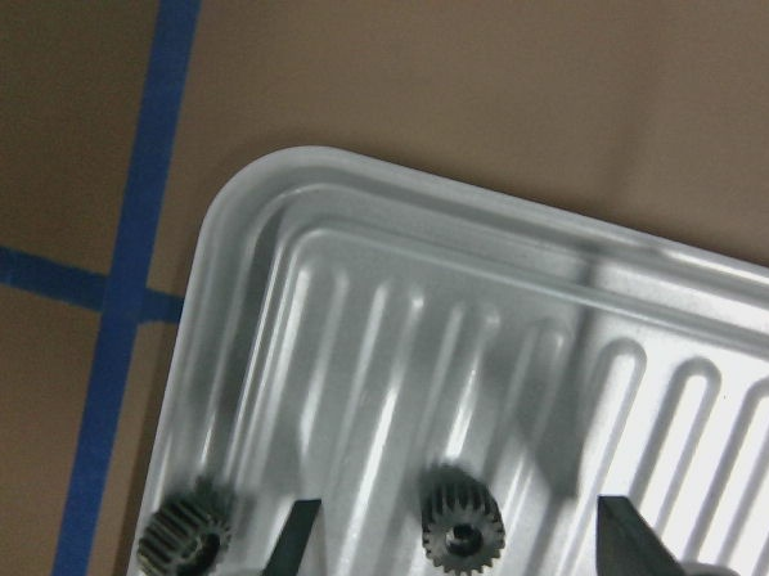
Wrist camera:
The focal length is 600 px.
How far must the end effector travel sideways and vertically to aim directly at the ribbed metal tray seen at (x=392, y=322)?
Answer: 0.7 inches to the left, 2.1 inches up
